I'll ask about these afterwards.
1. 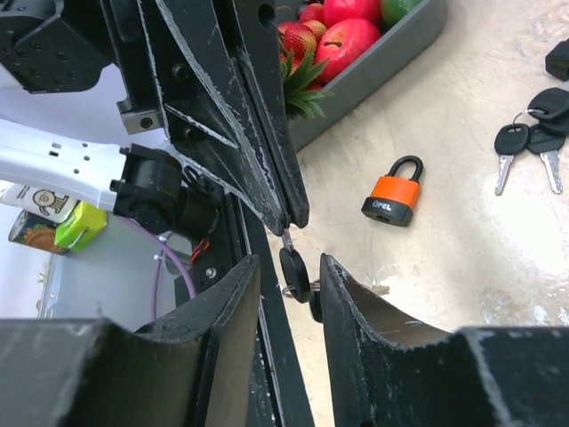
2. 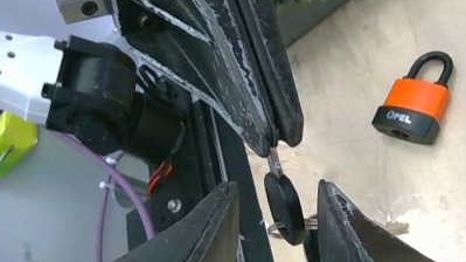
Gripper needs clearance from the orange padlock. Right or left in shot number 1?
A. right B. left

B

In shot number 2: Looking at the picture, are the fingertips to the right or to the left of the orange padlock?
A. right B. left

B

